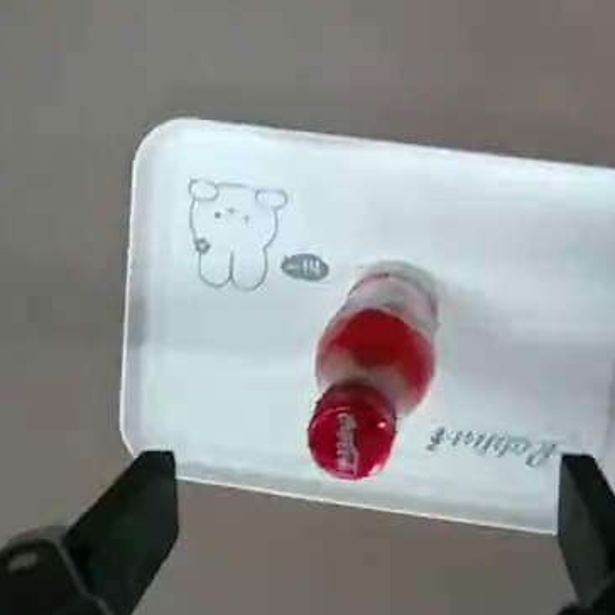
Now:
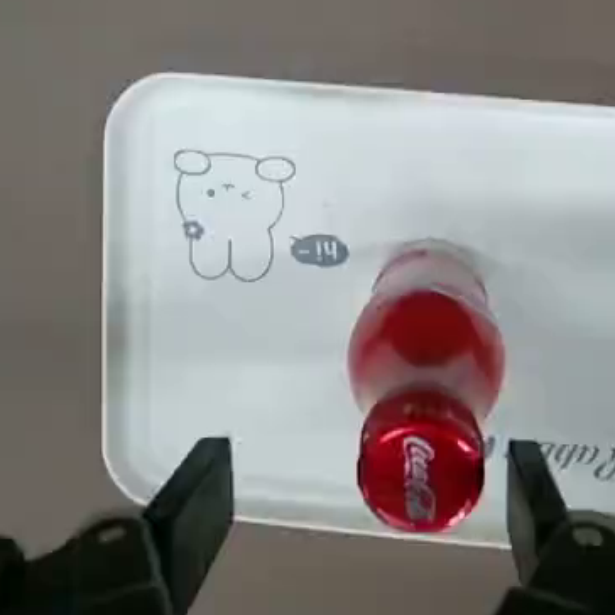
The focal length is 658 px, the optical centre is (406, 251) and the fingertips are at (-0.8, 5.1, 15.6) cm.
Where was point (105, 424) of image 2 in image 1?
[122, 400]
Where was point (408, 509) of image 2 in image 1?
[338, 464]
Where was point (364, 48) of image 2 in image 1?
[349, 103]
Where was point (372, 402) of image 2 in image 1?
[323, 392]
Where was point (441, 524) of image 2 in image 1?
[362, 475]
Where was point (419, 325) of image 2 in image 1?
[364, 337]
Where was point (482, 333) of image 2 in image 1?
[415, 345]
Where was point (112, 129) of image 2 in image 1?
[140, 160]
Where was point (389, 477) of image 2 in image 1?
[321, 440]
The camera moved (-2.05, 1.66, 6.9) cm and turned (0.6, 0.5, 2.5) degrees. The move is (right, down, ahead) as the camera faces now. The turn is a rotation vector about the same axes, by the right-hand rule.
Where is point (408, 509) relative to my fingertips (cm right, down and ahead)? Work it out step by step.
Match in image 1: (338, 464)
Lens distortion: small
With the camera's turn undone = (338, 464) rotated by (-0.6, -0.5, -2.5) degrees = (341, 475)
Shift in x = 341 - 408 = -67 px
Pixels from centre = 341 - 406 = -65 px
Depth = (focal length * move right - pixels from centre * move ahead) / shift = (658 * (-2.05) - (-65) * 6.9) / (-67) = (-1348.9 - (-448.5)) / (-67) = -900.4 / (-67) = 13.4 cm
Right of the camera = (x - centre x) * depth / focal length = (408 - 406) * 13.4 / 658 = 0.0 cm
Down from the camera = (y - centre y) * depth / focal length = (509 - 251) * 13.4 / 658 = 5.3 cm
Offset = (right, down, depth) - fingertips = (0.0, 5.3, 13.4) - (-0.8, 5.1, 15.6) = (0.8, 0.2, -2.2) cm
Between the fingers? yes
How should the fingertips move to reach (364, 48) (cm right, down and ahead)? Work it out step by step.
Match in image 1: (349, 103)
Lens distortion: small
With the camera's turn undone = (349, 103) rotated by (-0.6, -0.5, -2.5) degrees = (337, 113)
Shift in y = 113 - 48 = 65 px
Pixels from centre = 113 - 251 = -138 px
Depth = (focal length * move down - pixels from centre * move ahead) / shift = (658 * 1.66 - (-138) * 6.9) / 65 = (1092.28 - (-952.2)) / 65 = 2044.48 / 65 = 31.5 cm
Right of the camera = (x - centre x) * depth / focal length = (364 - 406) * 31.5 / 658 = -2.0 cm
Down from the camera = (y - centre y) * depth / focal length = (48 - 251) * 31.5 / 658 = -9.7 cm
Offset = (right, down, depth) - fingertips = (-2.0, -9.7, 31.5) - (-0.8, 5.1, 15.6) = (-1.2, -14.8, 15.9) cm
Between the fingers? no
